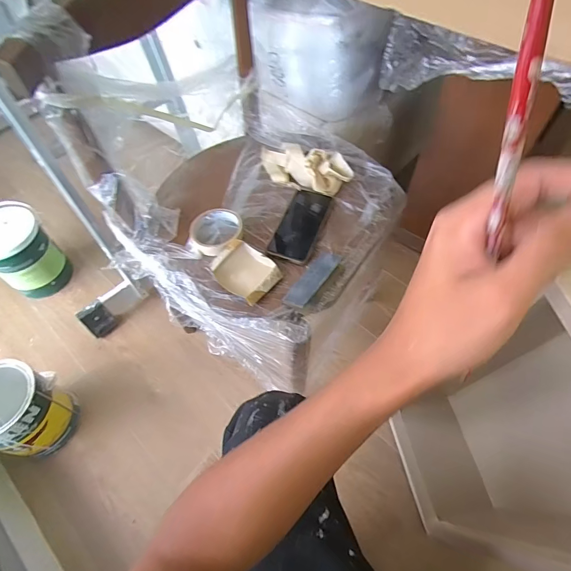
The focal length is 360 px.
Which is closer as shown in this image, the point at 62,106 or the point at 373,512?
the point at 62,106

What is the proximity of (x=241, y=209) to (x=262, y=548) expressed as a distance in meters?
0.531

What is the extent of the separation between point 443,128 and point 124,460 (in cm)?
113.0

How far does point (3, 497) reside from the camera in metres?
0.800

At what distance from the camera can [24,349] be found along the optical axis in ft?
3.417

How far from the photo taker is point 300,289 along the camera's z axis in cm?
57.5

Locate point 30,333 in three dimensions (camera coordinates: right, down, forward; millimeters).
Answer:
(-750, 142, 1074)

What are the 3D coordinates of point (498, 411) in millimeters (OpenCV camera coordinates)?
(383, 225, 654)

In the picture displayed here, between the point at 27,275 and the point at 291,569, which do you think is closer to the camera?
the point at 291,569

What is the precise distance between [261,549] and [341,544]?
19.0 centimetres

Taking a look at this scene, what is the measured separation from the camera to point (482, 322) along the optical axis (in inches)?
7.00

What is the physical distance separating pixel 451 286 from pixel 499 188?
0.051 metres

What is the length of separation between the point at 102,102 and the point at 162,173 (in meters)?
0.255

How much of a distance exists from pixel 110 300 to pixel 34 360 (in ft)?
0.945

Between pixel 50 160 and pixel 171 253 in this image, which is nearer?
pixel 171 253

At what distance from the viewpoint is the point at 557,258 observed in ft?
0.559

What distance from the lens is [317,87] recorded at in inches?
33.06

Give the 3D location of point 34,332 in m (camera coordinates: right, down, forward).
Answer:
(-0.746, 0.139, 1.084)

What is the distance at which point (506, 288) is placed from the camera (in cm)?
17.2

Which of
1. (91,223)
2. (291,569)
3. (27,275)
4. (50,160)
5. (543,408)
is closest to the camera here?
(291,569)

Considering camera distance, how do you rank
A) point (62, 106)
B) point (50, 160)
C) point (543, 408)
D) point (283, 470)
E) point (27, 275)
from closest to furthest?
point (283, 470), point (62, 106), point (543, 408), point (50, 160), point (27, 275)

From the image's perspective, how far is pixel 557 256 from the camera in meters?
0.170

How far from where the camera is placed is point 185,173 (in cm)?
76.6
